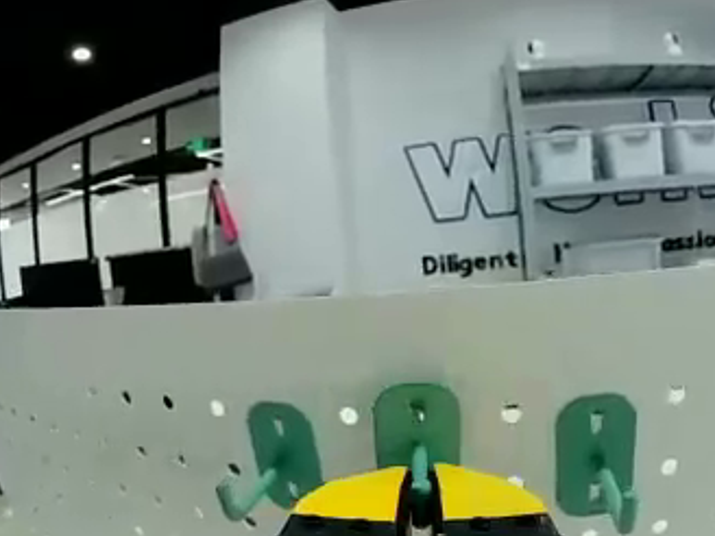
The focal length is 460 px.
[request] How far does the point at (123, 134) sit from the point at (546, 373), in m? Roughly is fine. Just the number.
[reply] 4.43
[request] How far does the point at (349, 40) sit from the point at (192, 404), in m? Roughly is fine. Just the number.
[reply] 2.85
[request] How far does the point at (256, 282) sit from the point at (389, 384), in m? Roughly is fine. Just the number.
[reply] 2.55
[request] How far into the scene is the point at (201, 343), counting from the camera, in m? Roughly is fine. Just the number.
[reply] 0.16
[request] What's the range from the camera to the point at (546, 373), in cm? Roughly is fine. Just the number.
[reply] 12
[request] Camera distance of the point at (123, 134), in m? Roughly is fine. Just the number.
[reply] 3.74
